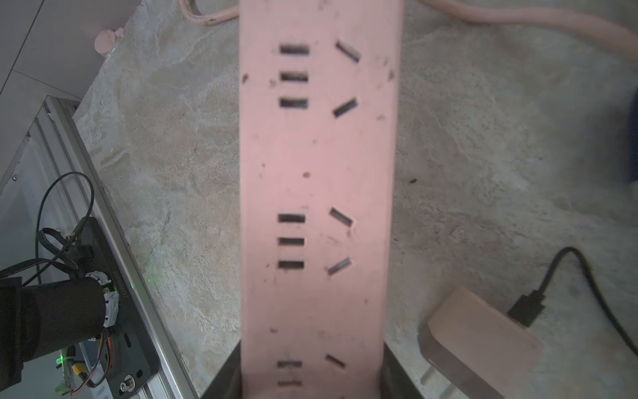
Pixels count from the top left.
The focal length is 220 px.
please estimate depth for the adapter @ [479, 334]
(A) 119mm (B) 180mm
A
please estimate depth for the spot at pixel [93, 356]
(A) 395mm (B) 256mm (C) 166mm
B
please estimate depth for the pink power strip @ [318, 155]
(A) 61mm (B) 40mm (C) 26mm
A
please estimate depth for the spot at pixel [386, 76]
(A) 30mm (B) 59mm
B
